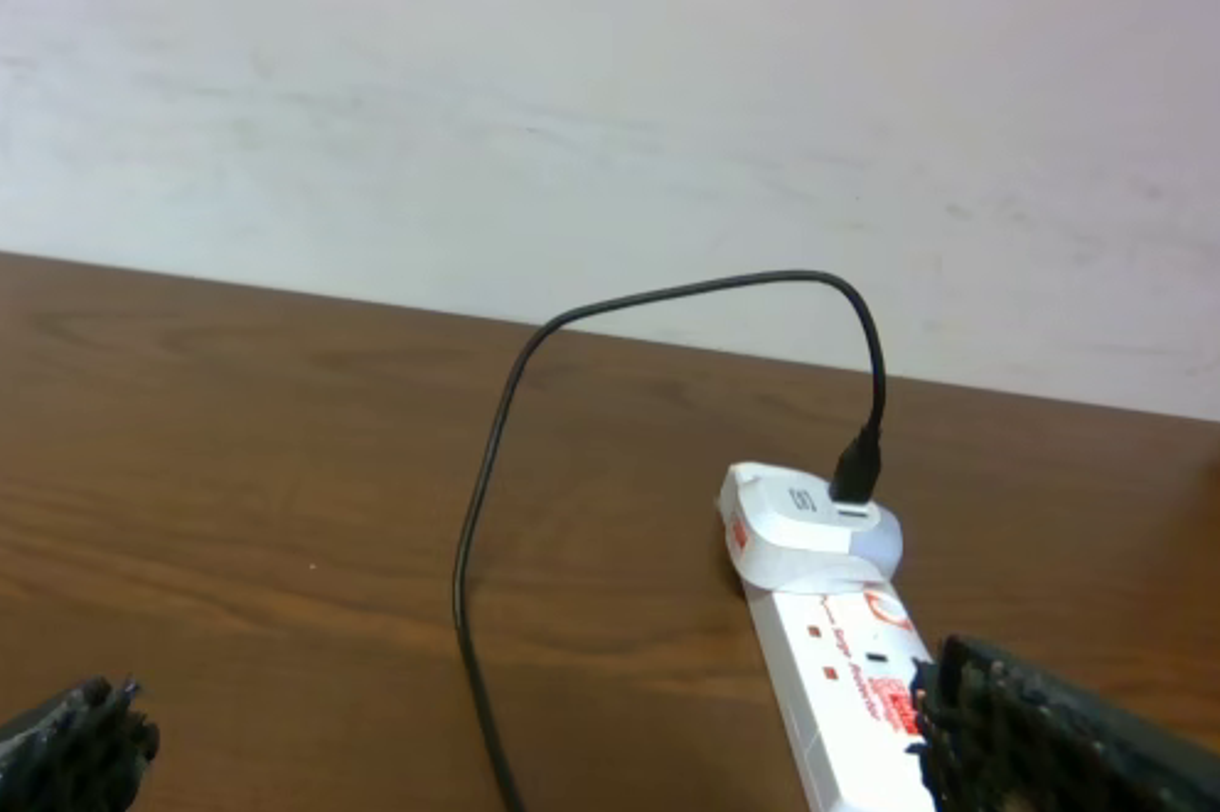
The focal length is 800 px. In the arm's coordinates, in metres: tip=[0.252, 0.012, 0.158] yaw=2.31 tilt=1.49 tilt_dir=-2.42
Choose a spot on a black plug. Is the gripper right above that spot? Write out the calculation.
Black plug: pixel (857, 476)
Where the gripper would land: below the picture
Offset right in the picture ~ 0.165 m
Offset up in the picture ~ 0.228 m
Picture right, in the arm's axes = (cos(yaw), sin(yaw)) = (cos(2.31), sin(2.31)) = (-0.674, 0.739)
Picture up, in the arm's axes = (-sin(yaw), cos(yaw)) = (-0.739, -0.674)
Move = offset right * picture right + offset up * picture up = 0.165 * (-0.674, 0.739) + 0.228 * (-0.739, -0.674) = (-0.280, -0.032) m
Goal = tip + move = (0.252, 0.012) + (-0.280, -0.032) = (-0.028, -0.020) m
Distance to move = sqrt((-0.280)**2 + (-0.032)**2) = 0.282 m
Lined up (within 0.02 m)? 0.282 >= 0.02, so no
